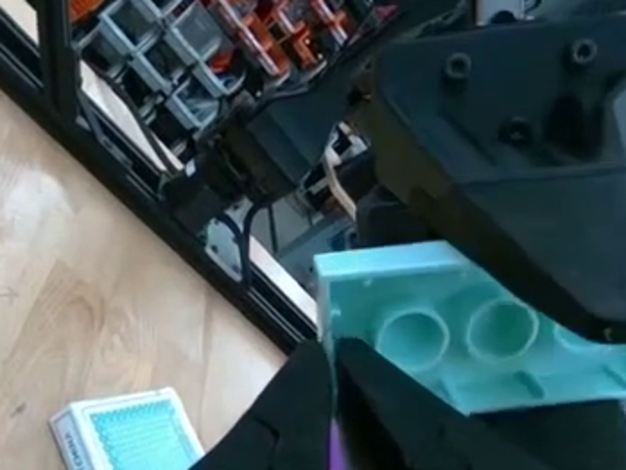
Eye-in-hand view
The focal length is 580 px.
Guess how far the point at x=0, y=95 is from the lens. Give it in centimetres.
Answer: Looks like 42.7 centimeters.
Report the depth value at the point at x=203, y=237. Give it in centimetres.
Answer: Maybe 53.3 centimeters.
Measured from the camera, is the point at x=20, y=327 farther than the point at x=427, y=137? Return a boolean.
Answer: true
